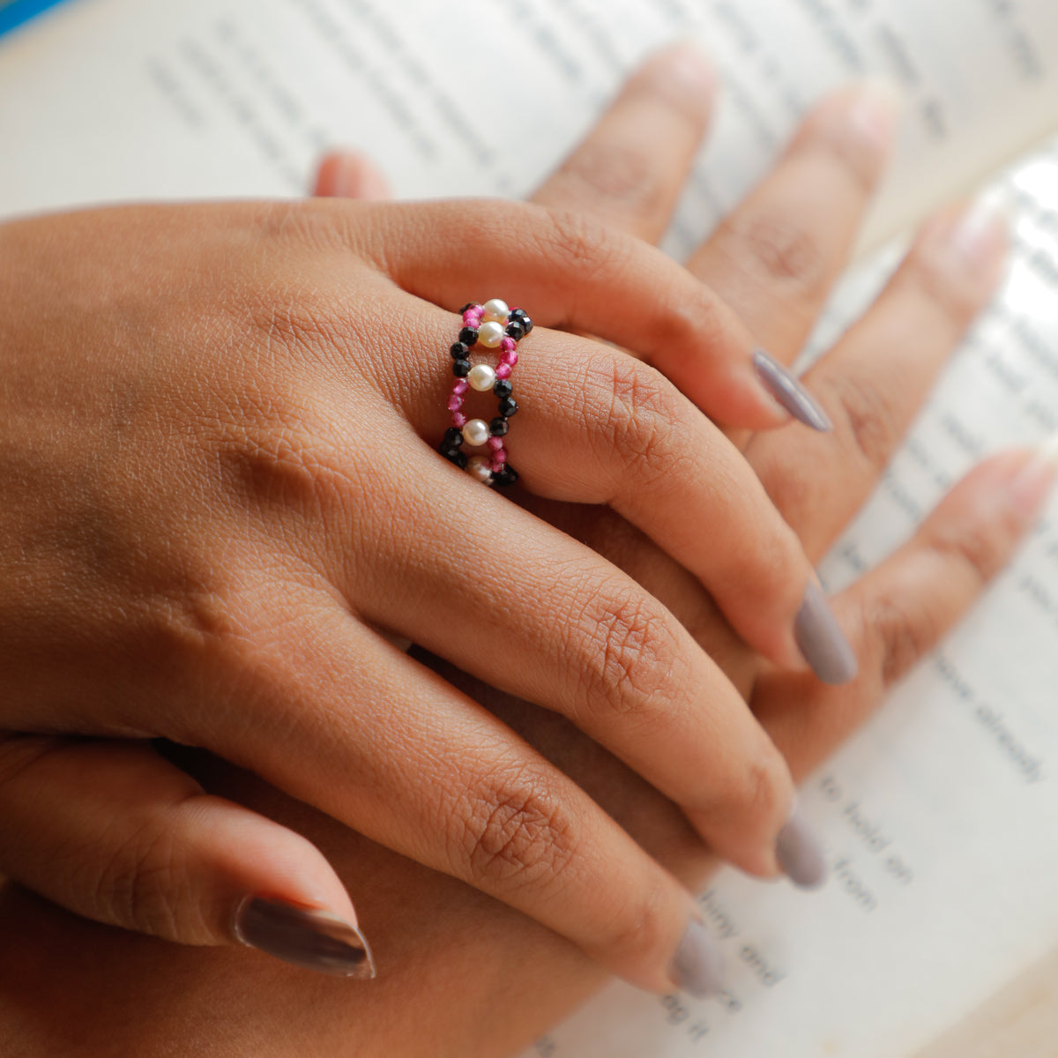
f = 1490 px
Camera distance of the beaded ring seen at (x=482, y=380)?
around 15 cm

